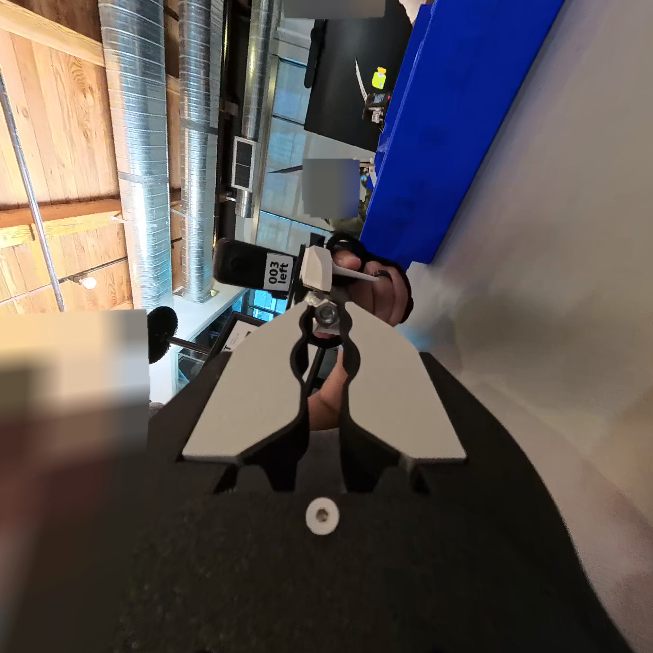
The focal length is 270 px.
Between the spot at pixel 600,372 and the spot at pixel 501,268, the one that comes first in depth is the spot at pixel 600,372.
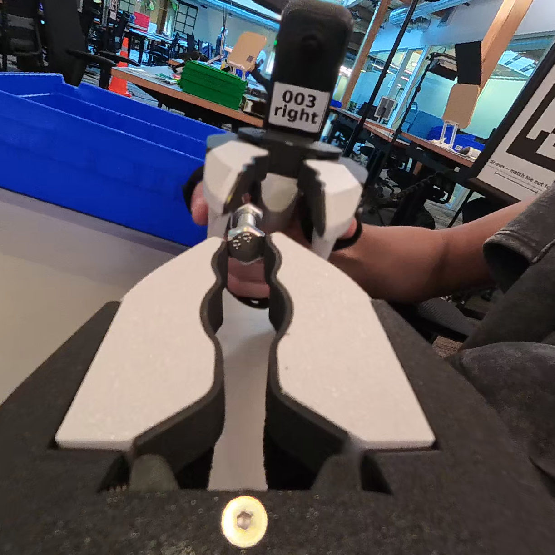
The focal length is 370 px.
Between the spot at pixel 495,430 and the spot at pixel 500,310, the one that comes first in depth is the spot at pixel 495,430.
